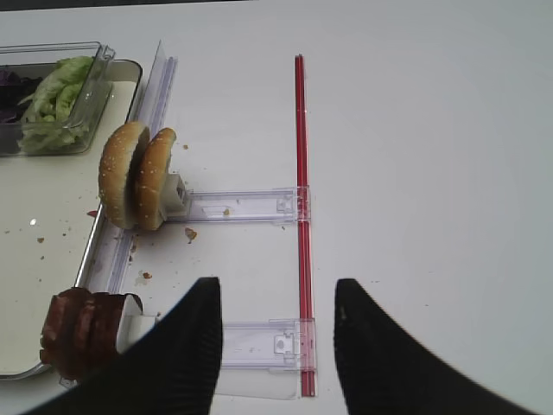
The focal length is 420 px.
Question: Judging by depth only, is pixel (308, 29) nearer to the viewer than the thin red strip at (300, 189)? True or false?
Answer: False

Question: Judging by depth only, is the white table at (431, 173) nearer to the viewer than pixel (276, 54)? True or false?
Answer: True

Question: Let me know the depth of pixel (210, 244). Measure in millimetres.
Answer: It's 370 mm away.

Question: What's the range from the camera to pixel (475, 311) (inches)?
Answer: The depth is 12.6 in.

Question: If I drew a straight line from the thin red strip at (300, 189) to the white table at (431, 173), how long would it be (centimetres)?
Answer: Approximately 12.4 cm.

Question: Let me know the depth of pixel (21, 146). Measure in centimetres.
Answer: 42.2 cm or so.

